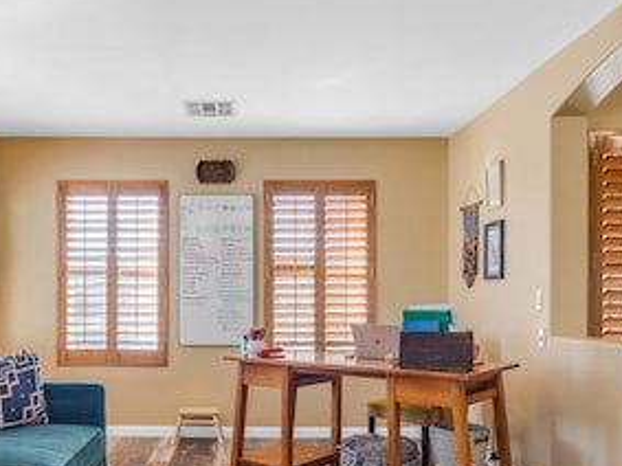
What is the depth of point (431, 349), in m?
3.430
